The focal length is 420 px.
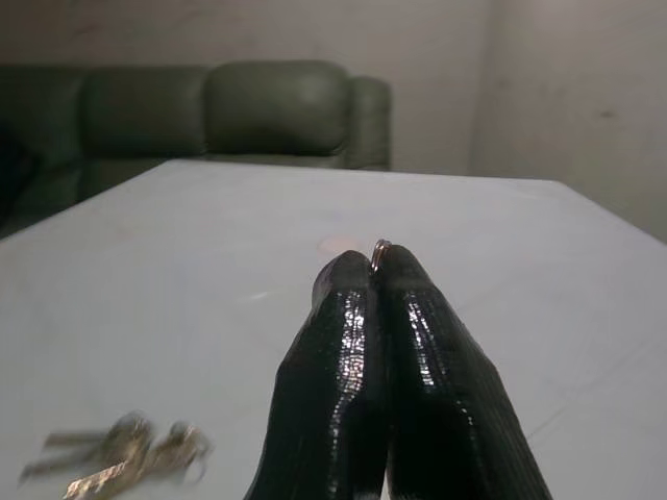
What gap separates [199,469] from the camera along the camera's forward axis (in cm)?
21.0

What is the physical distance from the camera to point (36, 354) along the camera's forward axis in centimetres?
29.2

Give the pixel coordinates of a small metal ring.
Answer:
(380, 251)

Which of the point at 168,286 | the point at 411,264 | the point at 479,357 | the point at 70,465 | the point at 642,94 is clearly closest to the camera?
the point at 479,357

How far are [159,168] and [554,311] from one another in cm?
79.7

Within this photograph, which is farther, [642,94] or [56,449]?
[642,94]

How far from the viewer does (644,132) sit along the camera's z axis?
2.562 ft

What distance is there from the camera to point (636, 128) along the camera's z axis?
0.793 meters

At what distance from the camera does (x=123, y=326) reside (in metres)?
0.325

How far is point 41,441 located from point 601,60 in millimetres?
1060

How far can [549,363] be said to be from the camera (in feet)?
0.958

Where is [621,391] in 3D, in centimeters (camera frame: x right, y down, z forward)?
(18.3, 9.3, 26.6)

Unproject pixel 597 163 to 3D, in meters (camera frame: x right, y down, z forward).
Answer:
(0.541, -0.165, 0.859)

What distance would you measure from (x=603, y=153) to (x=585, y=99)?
138 mm

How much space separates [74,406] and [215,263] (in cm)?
20.2

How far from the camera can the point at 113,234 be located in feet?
1.625

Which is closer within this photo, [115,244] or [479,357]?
[479,357]

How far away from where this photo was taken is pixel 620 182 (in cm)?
81.5
